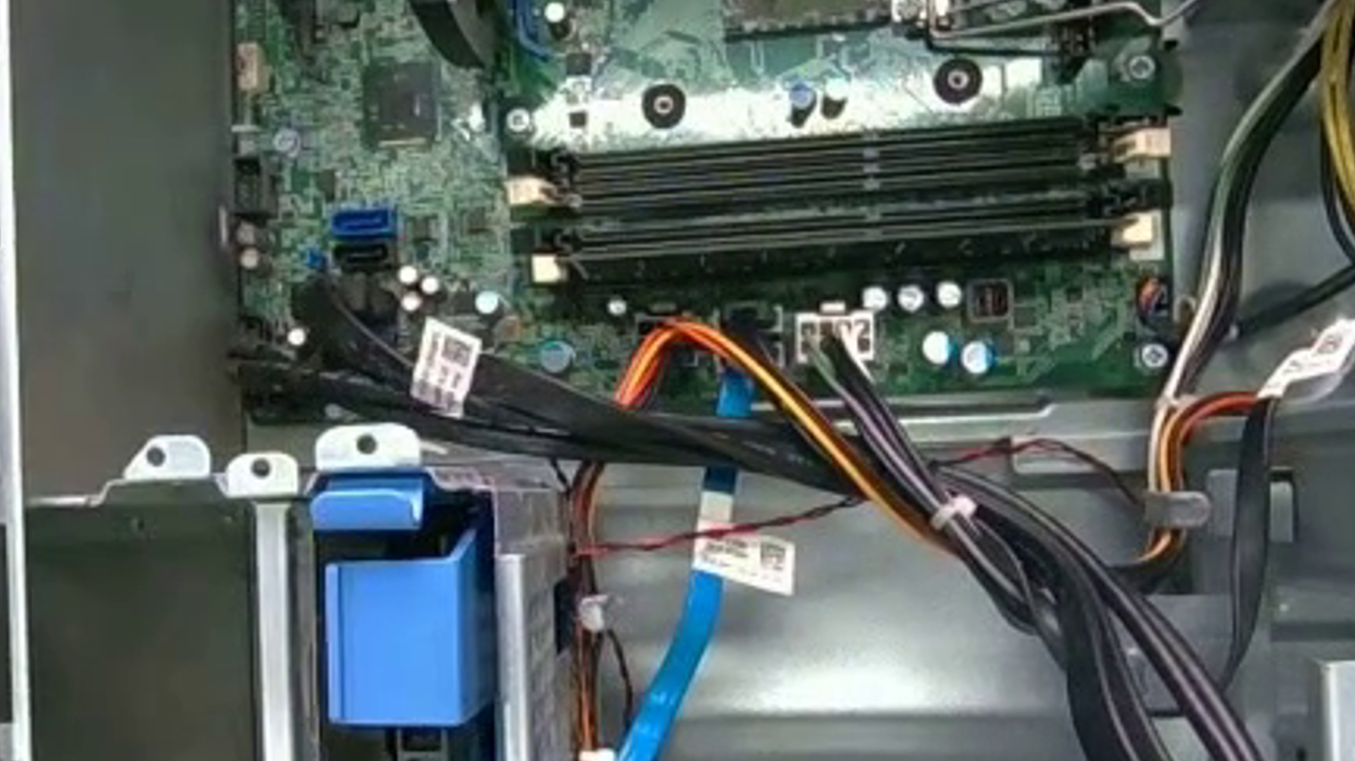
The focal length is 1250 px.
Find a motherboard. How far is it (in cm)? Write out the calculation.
Location: (761, 26)
Opposite edges: (236, 56), (1175, 56)
Size in pixels = 1175 - 236 = 939 px
Actual size ~ 24.6 cm
Depth = focal length * actual size / size in pixels = 1250 * 24.6 / 939 = 32.7 cm
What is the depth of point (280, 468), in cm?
20.0
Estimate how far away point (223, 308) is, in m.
0.34
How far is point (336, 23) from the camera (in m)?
0.35
